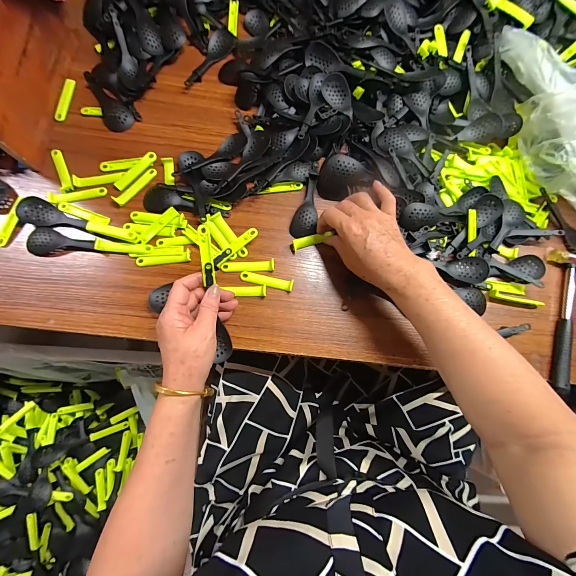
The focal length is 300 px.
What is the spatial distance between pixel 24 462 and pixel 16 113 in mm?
668

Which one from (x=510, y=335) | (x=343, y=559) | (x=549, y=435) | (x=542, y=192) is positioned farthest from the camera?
(x=542, y=192)

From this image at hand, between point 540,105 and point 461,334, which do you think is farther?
point 540,105

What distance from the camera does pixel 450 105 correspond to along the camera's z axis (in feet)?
1.662

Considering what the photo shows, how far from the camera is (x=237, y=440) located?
44.4 centimetres

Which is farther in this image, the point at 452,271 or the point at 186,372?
the point at 452,271

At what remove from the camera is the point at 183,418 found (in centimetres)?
32.5

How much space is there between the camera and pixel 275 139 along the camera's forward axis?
1.516ft

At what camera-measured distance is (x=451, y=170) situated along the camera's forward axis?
485mm

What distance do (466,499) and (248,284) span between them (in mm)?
472

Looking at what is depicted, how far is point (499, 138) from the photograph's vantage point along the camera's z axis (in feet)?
1.595

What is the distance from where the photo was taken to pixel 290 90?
1.537ft

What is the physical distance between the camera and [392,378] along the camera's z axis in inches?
20.11

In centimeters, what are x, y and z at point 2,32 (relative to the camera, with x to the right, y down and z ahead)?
(-37.0, -33.2, 38.9)

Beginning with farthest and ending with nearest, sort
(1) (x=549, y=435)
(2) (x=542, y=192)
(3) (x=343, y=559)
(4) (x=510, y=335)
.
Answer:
(2) (x=542, y=192) > (4) (x=510, y=335) > (1) (x=549, y=435) > (3) (x=343, y=559)

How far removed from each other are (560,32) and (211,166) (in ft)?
1.945

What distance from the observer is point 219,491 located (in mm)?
444

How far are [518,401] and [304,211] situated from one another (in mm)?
339

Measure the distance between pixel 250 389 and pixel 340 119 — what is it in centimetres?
44.1

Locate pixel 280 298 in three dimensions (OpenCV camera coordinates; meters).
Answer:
(-0.010, 0.015, 0.424)

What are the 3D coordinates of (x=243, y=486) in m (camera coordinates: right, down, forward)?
(-0.063, 0.284, 0.428)

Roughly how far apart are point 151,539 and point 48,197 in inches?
18.06

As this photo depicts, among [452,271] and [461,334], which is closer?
[461,334]
